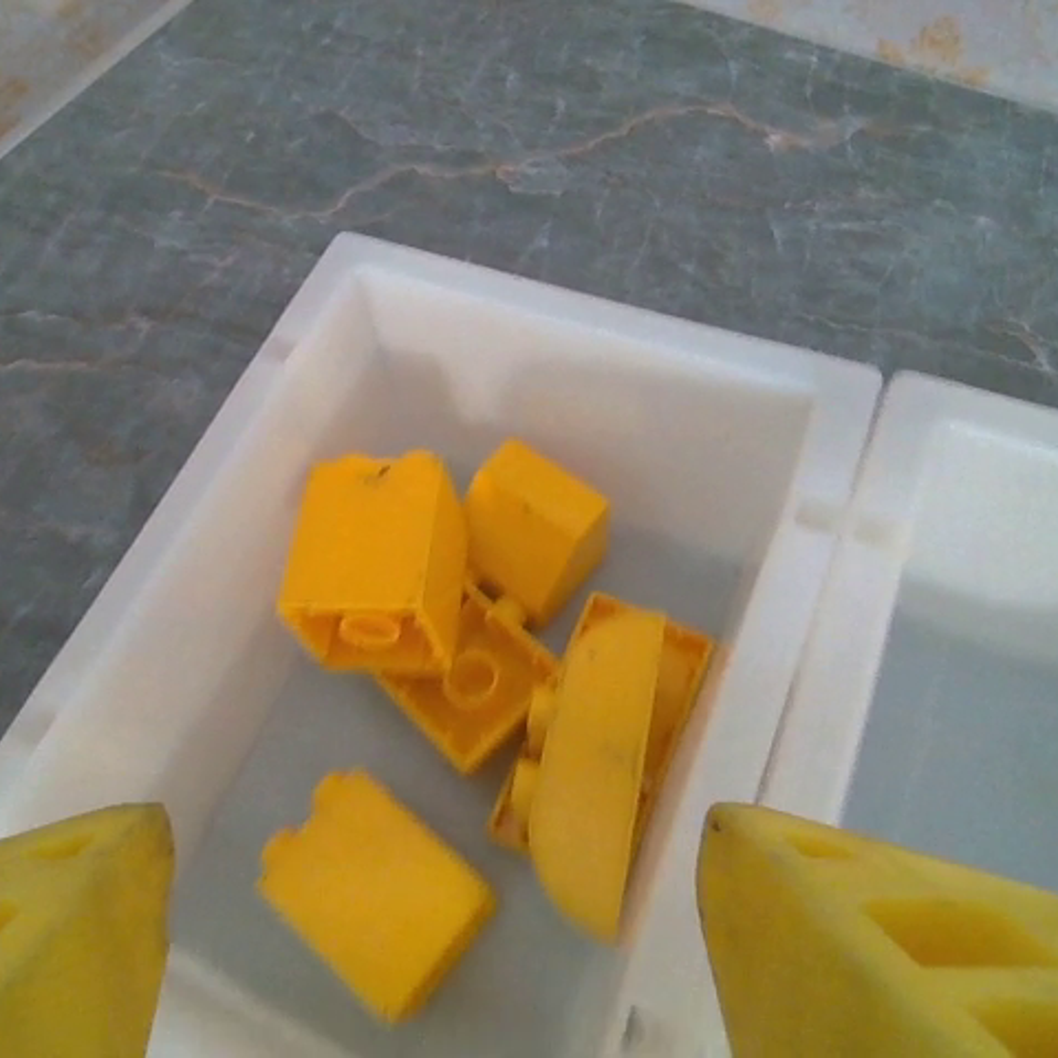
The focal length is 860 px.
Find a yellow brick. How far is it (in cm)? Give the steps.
Position in the image: (536, 516)
Opposite edges: (472, 481), (586, 575)
Apparent size = sqrt((586 - 472)^2 + (575 - 481)^2) = 148 px
Physical size: about 3.8 cm
Depth = focal length * physical size / apparent size = 860 * 3.8 / 148 = 22.1 cm
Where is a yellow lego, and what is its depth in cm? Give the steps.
Position in the image: (364, 882)
Opposite edges: (318, 951), (427, 830)
Apparent size = sqrt((427 - 318)^2 + (951 - 830)^2) = 163 px
Physical size: about 3.2 cm
Depth = focal length * physical size / apparent size = 860 * 3.2 / 163 = 16.9 cm
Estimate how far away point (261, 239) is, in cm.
31.3
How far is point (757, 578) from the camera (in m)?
0.149
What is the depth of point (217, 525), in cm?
17.3
